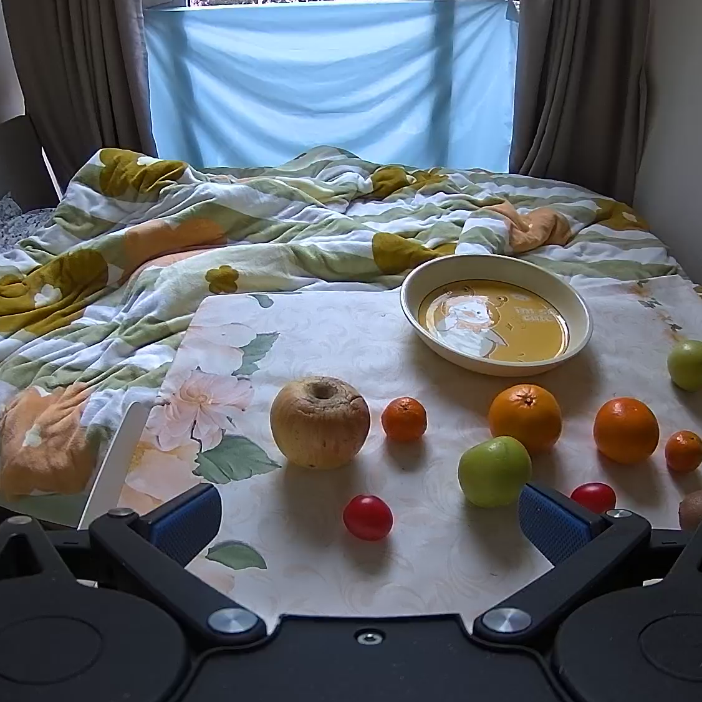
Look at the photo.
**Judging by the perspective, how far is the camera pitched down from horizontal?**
approx. 40°

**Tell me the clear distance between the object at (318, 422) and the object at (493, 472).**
approx. 2.6 in

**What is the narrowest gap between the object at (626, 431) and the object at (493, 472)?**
approx. 3.2 in

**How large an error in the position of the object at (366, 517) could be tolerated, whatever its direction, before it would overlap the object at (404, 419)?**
approx. 2.6 in

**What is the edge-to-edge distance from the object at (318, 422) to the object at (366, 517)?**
approx. 1.1 in

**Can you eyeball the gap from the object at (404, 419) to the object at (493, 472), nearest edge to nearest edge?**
approx. 2.0 in

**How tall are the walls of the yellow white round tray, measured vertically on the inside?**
approx. 1.1 in

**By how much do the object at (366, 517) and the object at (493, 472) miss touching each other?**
approx. 2.0 in

